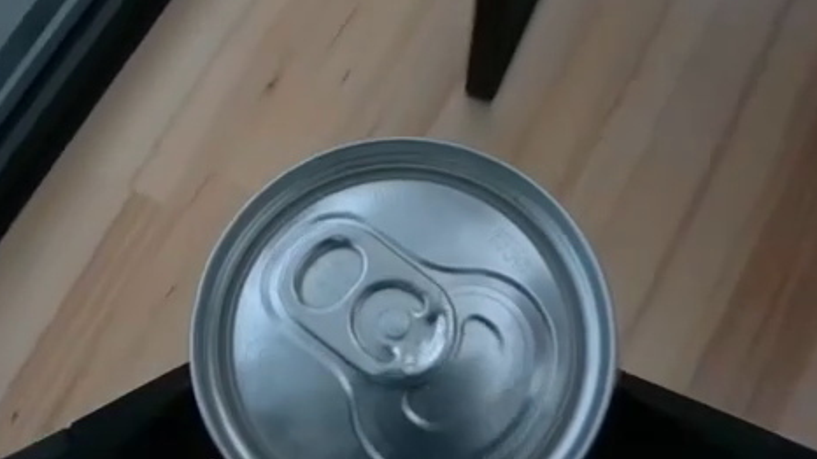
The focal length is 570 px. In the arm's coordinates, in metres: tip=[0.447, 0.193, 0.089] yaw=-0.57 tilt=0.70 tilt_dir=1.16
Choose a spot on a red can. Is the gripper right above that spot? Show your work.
Red can: at (402, 347)
Spot straight below the gripper: (401, 387)
Gap right in the picture ≈ 0.002 m
Gap up in the picture ≈ 0.000 m
Picture right, in the arm's axes = (cos(yaw), sin(yaw)) = (cos(-0.57), sin(-0.57)) = (0.842, -0.540)
Picture up, in the arm's axes = (-sin(yaw), cos(yaw)) = (0.540, 0.842)
Move = gap right × picture right + gap up × picture up = 0.002 × (0.842, -0.540) + 0.000 × (0.540, 0.842) = (0.002, -0.001) m
New position = tip + move = (0.447, 0.193) + (0.002, -0.001) = (0.449, 0.192) m
Distance to move = √(0.002² + (-0.001)²) = 0.002 m
Lined up (within 0.02 m)? 0.002 < 0.02, so yes
